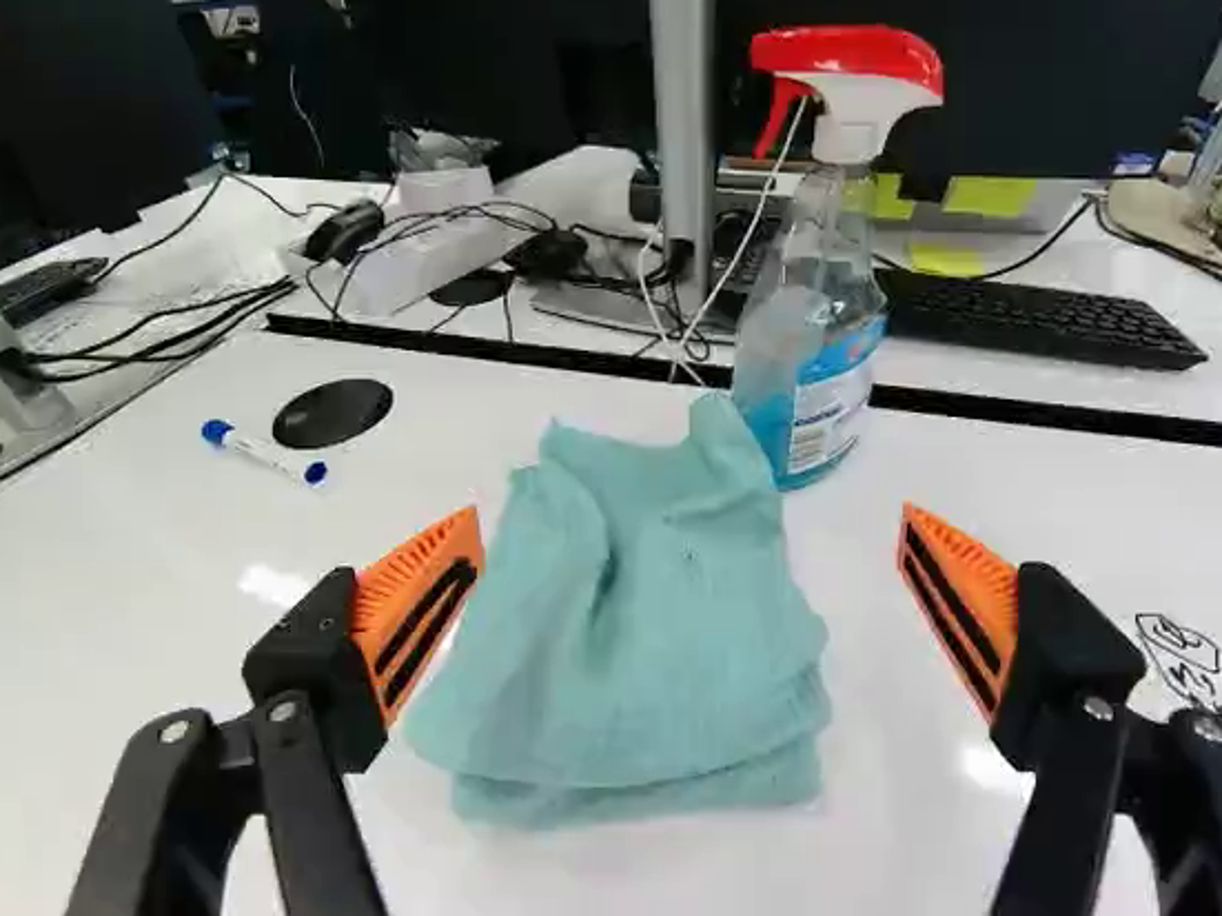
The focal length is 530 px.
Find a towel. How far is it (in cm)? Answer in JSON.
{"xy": [617, 628], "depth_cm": 26.2}
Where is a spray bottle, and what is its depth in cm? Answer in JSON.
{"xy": [808, 340], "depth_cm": 30.4}
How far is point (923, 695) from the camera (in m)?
0.267
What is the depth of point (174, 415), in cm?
43.7
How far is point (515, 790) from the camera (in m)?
0.221
